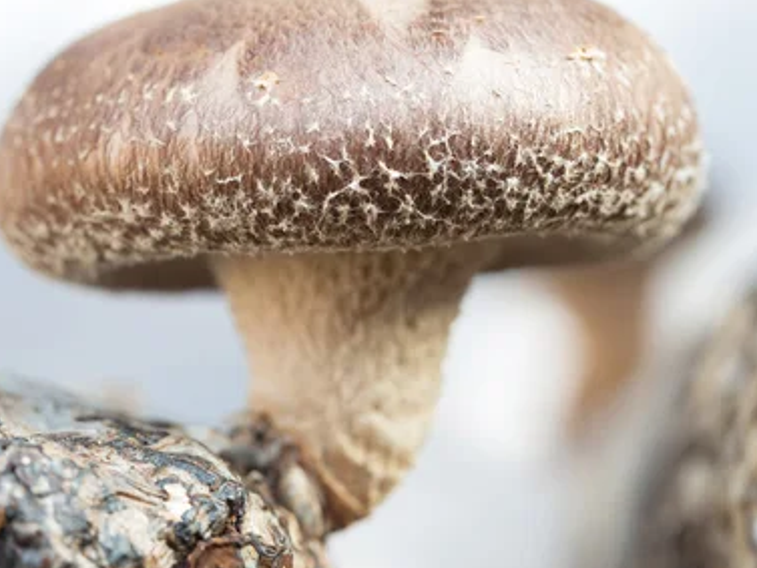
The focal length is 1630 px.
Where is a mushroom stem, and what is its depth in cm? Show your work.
Pixel: (350, 356)
Edge pixels: (344, 526), (352, 253)
Apparent size = sqrt((352 - 344)**2 + (526 - 253)**2) = 273 px
Real size ~ 2.5 cm
Distance = focal length * real size / apparent size = 1630 * 2.5 / 273 = 14.9 cm
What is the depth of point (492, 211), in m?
0.124
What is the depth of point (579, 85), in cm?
12.6
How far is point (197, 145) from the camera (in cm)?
12.3
